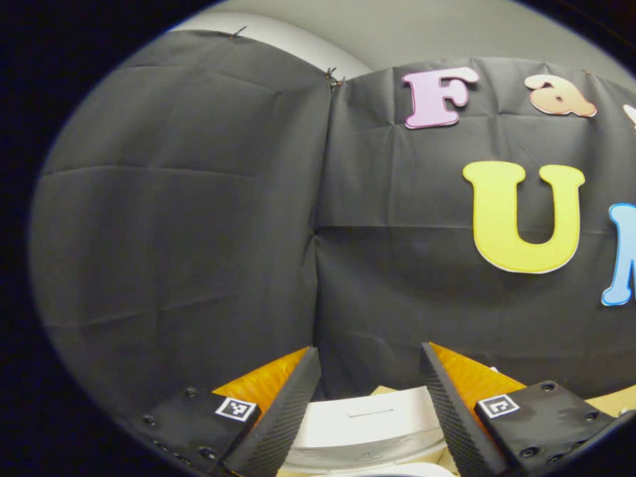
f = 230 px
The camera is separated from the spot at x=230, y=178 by 65.3 cm.
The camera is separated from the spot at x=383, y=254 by 69.5 cm.
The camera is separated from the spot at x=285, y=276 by 79.6 cm.
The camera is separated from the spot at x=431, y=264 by 58.1 cm.
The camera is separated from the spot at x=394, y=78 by 72.4 cm.
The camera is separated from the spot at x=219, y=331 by 61.1 cm.
